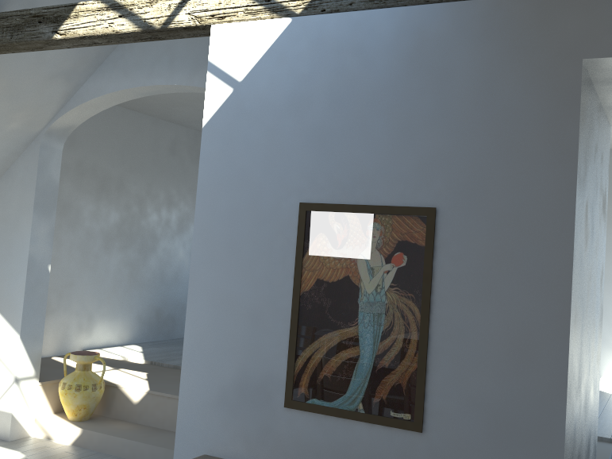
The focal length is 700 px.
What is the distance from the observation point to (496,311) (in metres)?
3.16

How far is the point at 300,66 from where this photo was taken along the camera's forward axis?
372cm

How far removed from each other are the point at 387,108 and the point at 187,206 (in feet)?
22.4

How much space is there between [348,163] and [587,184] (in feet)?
3.88

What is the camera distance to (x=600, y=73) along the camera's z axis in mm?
3243

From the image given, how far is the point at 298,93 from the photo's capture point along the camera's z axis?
12.2ft

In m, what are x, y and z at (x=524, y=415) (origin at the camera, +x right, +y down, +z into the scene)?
(0.95, 0.81, 3.07)

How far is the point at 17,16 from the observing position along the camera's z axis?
4.81 m

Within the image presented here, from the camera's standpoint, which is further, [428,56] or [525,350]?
[428,56]

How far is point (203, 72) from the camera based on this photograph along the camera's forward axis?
18.4ft

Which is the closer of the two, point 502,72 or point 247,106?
point 502,72

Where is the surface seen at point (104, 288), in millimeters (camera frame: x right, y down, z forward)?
(-2435, 711, 8652)

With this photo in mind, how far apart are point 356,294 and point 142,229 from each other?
617 centimetres

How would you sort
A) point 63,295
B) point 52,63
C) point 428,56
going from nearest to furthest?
point 428,56
point 52,63
point 63,295

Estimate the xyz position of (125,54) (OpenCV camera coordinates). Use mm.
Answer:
(-1544, -1495, 6019)

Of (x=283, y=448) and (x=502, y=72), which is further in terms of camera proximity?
(x=283, y=448)

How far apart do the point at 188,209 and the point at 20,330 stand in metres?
3.92

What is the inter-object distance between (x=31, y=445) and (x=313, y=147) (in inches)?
166

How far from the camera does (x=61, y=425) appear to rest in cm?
641

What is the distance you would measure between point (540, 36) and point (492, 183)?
0.70 meters

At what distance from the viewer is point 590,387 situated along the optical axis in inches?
153

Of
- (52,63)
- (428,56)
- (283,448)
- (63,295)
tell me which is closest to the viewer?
(428,56)

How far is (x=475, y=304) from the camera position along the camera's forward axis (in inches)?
126
